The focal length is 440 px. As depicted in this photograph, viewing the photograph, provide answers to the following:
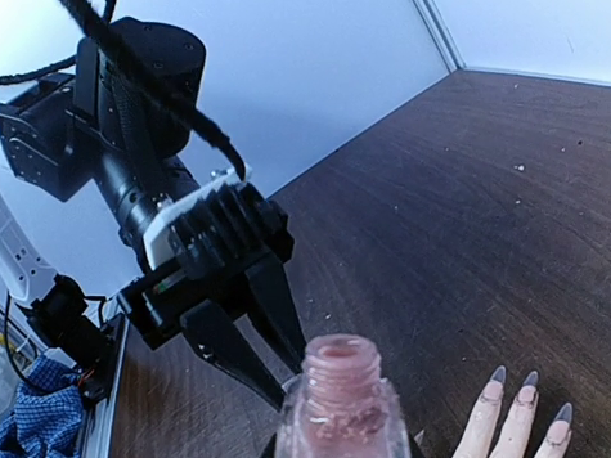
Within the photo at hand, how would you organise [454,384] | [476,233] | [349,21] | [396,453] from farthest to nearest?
1. [349,21]
2. [476,233]
3. [454,384]
4. [396,453]

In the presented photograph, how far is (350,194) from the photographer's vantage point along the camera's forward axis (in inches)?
22.04

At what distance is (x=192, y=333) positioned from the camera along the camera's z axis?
0.664 ft

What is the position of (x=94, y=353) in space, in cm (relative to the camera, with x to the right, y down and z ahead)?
(-30.2, 17.6, 55.7)

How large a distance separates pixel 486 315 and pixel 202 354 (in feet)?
0.638

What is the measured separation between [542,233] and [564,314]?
3.43 inches

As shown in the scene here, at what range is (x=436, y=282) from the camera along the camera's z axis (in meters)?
0.344

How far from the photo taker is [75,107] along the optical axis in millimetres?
226

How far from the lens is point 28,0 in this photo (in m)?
0.542

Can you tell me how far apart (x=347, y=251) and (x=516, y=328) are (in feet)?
0.722

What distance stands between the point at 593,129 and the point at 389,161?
0.273 metres

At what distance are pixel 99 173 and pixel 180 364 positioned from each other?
0.917ft

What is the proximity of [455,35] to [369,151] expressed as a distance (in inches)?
11.93

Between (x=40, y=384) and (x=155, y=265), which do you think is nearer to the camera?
(x=155, y=265)

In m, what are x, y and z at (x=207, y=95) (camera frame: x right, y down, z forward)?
(-0.162, -0.217, 0.685)

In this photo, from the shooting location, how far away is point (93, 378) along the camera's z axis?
20.72 inches

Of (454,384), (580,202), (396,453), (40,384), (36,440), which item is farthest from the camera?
(40,384)

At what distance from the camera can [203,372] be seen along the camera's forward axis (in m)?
0.427

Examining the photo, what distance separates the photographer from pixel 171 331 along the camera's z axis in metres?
0.206

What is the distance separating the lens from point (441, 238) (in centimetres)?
38.4

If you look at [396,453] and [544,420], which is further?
[544,420]

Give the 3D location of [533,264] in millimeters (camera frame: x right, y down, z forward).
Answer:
(169, 27, 295)

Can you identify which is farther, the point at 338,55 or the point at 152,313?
the point at 338,55
